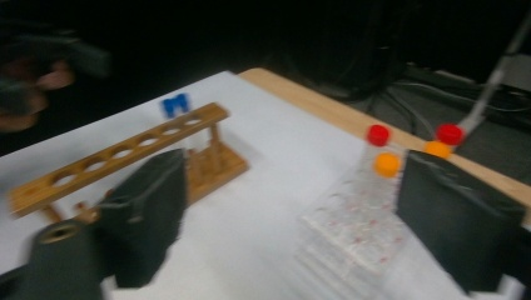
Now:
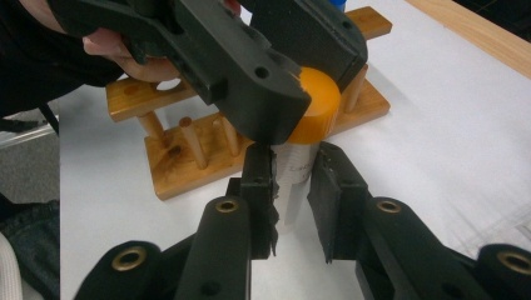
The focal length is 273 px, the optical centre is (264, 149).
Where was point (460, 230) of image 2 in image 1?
[300, 236]
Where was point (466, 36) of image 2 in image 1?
[303, 105]
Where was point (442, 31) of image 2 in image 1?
[284, 105]
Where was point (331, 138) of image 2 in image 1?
[207, 196]
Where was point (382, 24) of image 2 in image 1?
[222, 112]
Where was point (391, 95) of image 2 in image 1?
[251, 155]
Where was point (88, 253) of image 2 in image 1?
out of view
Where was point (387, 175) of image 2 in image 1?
[251, 212]
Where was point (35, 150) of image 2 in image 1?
out of view
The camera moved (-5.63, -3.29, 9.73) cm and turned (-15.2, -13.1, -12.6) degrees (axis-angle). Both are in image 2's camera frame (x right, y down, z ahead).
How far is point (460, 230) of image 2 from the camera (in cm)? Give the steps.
In image 1: (300, 236)
Lens distortion: small
Without the rotation = (300, 236) rotated by (15.2, 13.1, 12.6) degrees = (350, 176)
Disparity in x = 350 - 460 = -110 px
Pixels from centre = 350 - 264 = 86 px
Depth = (focal length * move right - pixels from centre * move ahead) / disparity = (273 * (-5.63) - 86 * 9.73) / (-110) = (-1536.99 - 836.78) / (-110) = -2373.77 / (-110) = 21.6 cm
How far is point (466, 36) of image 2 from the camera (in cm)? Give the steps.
In image 1: (303, 105)
Lens distortion: small
Without the rotation = (303, 105) rotated by (15.2, 13.1, 12.6) degrees = (395, 39)
Disparity in x = 395 - 466 = -71 px
Pixels from centre = 395 - 264 = 131 px
Depth = (focal length * move right - pixels from centre * move ahead) / disparity = (273 * (-5.63) - 131 * 9.73) / (-71) = (-1536.99 - 1274.63) / (-71) = -2811.62 / (-71) = 39.6 cm
